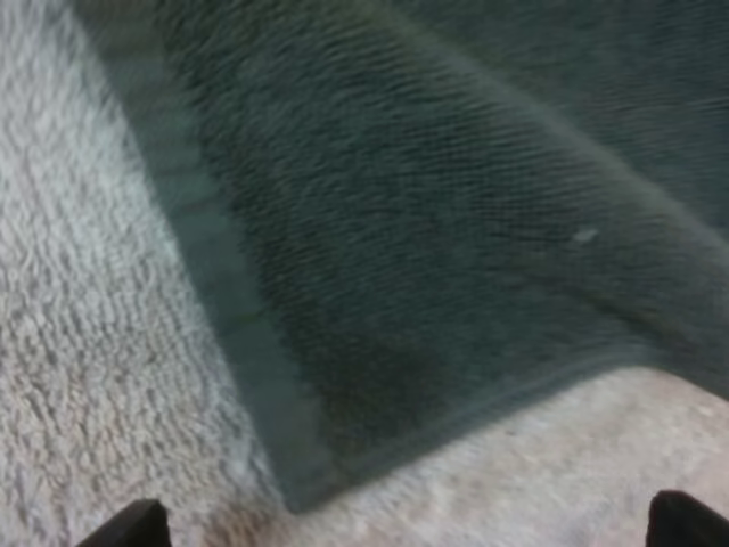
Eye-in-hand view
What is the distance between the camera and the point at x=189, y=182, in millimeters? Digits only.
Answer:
125
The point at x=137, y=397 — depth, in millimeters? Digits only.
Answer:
124
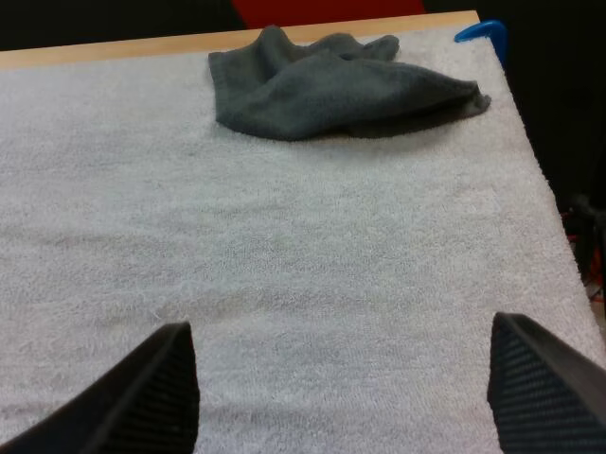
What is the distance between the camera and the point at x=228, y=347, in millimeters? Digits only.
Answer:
386
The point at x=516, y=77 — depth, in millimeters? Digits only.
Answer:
1038
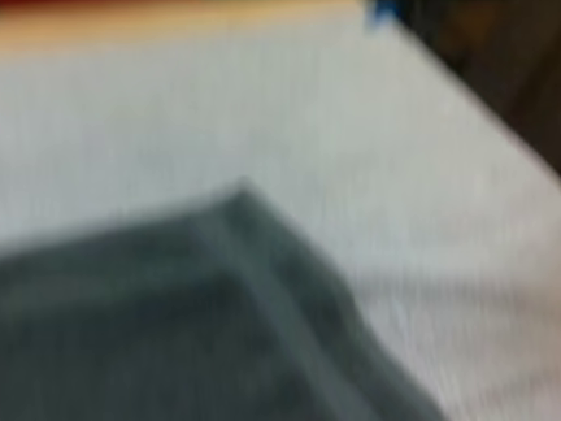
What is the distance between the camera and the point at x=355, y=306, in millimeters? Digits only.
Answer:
514
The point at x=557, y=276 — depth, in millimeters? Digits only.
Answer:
578
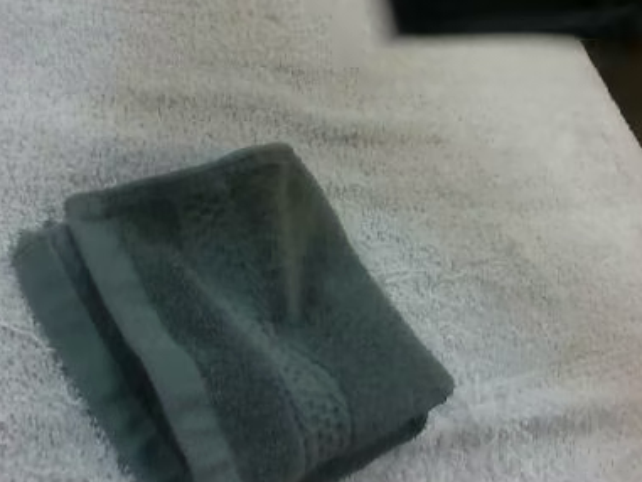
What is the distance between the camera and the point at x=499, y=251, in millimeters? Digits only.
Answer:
467
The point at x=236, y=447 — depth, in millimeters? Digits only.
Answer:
315
